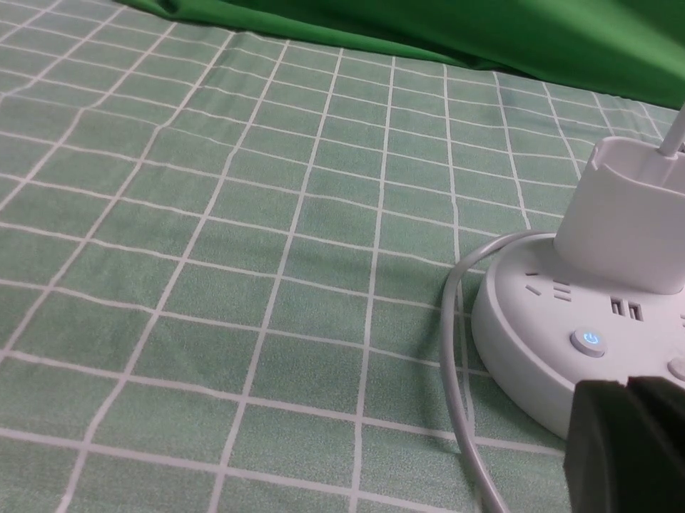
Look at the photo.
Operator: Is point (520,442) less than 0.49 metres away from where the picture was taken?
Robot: Yes
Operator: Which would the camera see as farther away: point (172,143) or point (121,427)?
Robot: Point (172,143)
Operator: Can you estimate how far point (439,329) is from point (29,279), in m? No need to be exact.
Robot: 0.19 metres
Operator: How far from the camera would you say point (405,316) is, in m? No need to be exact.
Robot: 0.32 metres
